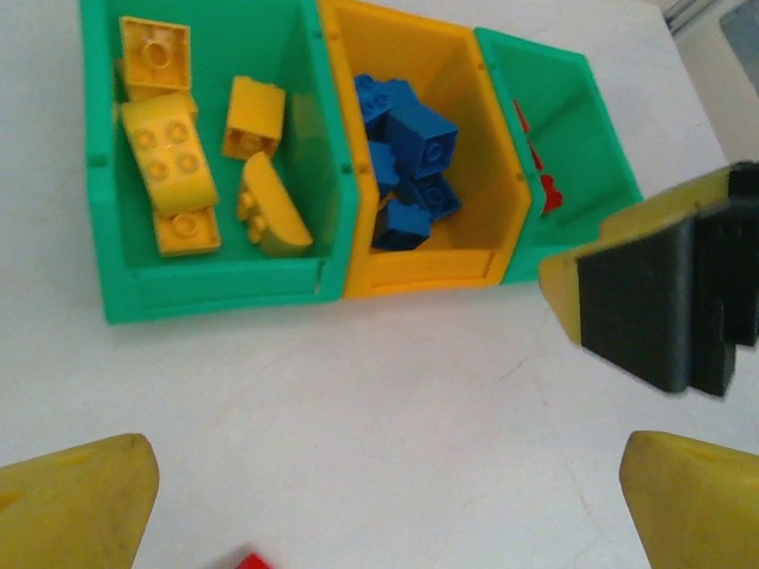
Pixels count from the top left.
Prompt: How wide does the hand have to open to take the blue lego @ (420, 136)?
(a) 0.016 m (b) 0.027 m (c) 0.077 m (d) 0.045 m
Response: (d) 0.045 m

Prompt: depth from camera for the orange bin
(a) 0.487 m (b) 0.315 m (c) 0.204 m (d) 0.753 m
Response: (b) 0.315 m

Prompt: Find the depth of the blue lego @ (420, 136).
(a) 0.298 m (b) 0.156 m
Response: (a) 0.298 m

